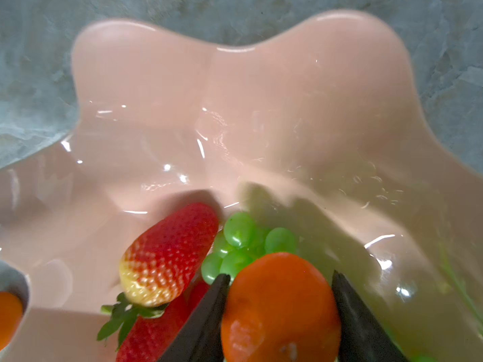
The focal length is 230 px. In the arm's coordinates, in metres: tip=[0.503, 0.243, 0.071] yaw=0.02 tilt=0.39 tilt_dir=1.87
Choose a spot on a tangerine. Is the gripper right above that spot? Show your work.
Tangerine: pixel (280, 307)
Where the gripper would land: (277, 287)
Error right in the image ≈ 0.004 m
Error up in the image ≈ 0.010 m (measured in the arm's xy plane; from this camera angle, the point appears below the landing spot)
Image right, in the arm's axes = (cos(yaw), sin(yaw)) = (cos(0.02), sin(0.02)) = (1.000, 0.020)
Image up, in the arm's axes = (-sin(yaw), cos(yaw)) = (-0.020, 1.000)
Move = error right × image right + error up × image up = 0.004 × (1.000, 0.020) + 0.010 × (-0.020, 1.000) = (0.004, 0.010) m
New position = tip + move = (0.503, 0.243) + (0.004, 0.010) = (0.507, 0.253) m
Length of the move = √(0.004² + 0.010²) = 0.011 m
Lined up (within 0.02 m)? 0.011 < 0.02, so yes
